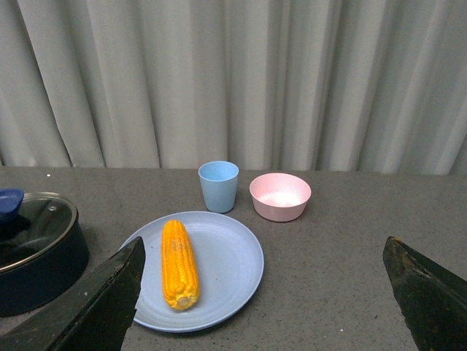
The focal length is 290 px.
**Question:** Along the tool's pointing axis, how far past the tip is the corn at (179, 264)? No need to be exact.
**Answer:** Roughly 8 inches ahead of the tips.

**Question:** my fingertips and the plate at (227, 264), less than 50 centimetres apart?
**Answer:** yes

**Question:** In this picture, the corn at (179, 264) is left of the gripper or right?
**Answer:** My answer: left.

